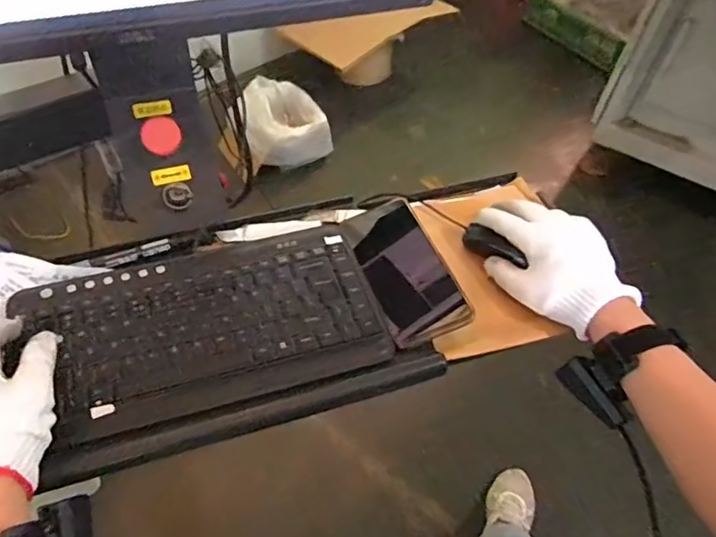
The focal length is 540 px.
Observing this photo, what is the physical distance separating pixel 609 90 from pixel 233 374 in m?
1.676

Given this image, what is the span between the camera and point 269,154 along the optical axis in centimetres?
180.8

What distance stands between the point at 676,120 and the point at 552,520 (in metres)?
1.259

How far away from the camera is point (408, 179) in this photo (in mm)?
2021

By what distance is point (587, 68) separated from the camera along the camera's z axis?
2172mm

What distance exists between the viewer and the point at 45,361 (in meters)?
0.388

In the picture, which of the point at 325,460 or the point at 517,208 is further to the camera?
the point at 325,460

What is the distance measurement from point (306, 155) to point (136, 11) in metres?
1.412

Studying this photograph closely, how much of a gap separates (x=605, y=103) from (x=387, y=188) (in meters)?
0.738

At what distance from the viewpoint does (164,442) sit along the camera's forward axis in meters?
0.400

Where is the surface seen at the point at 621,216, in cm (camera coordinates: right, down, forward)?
(87.5, -16.8, 187.9)

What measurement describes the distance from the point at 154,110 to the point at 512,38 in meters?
2.102

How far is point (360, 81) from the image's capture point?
2258 mm

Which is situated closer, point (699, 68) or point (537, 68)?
point (699, 68)

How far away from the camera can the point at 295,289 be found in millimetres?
495

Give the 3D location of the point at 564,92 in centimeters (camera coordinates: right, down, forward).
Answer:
(76.9, -65.5, 213.5)

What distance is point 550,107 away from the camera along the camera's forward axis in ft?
6.932

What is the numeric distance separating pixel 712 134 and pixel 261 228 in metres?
1.670

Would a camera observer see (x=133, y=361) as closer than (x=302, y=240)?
Yes

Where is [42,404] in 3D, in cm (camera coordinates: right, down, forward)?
(-22.3, 9.6, 35.9)

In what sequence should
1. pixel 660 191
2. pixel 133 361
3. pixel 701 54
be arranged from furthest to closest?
pixel 660 191 → pixel 701 54 → pixel 133 361

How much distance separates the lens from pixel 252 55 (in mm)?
2370

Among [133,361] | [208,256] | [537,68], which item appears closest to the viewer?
[133,361]
